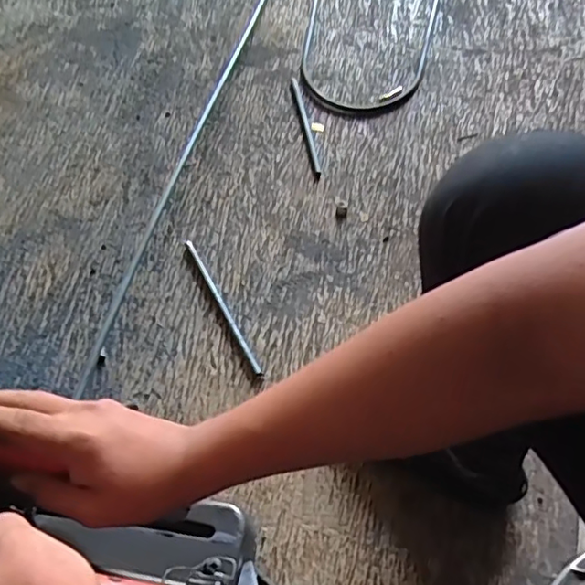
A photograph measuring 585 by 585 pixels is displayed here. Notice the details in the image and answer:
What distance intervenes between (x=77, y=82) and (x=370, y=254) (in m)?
0.69

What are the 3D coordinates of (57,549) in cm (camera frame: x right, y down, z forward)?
(-11.6, 12.7, 27.9)

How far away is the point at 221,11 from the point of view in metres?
1.21

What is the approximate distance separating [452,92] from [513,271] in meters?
0.89

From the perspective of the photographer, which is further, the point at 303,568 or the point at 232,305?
the point at 232,305

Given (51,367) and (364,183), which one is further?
(364,183)

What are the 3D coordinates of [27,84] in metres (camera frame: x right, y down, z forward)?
(-0.520, -0.409, 1.115)

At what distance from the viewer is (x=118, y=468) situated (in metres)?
0.35

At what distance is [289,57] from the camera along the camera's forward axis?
111.7cm

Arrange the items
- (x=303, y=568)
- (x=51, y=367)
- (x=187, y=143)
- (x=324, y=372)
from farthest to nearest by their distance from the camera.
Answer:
1. (x=187, y=143)
2. (x=51, y=367)
3. (x=303, y=568)
4. (x=324, y=372)

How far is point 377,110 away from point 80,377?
67.8 cm

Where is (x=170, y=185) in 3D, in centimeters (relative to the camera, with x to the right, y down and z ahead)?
(-20.5, -18.0, 95.2)

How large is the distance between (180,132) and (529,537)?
0.82 meters

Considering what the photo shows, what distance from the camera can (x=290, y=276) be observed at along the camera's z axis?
0.85 metres

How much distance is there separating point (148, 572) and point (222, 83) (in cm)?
86.0

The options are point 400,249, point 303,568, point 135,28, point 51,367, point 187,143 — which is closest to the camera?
point 303,568

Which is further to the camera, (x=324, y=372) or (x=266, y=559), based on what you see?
(x=266, y=559)

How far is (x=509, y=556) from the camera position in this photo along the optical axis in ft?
2.11

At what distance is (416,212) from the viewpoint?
2.976 feet

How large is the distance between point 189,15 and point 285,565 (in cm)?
107.5

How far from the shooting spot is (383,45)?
3.701 ft

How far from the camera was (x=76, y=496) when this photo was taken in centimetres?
34.9

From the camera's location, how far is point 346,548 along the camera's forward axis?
0.66 meters
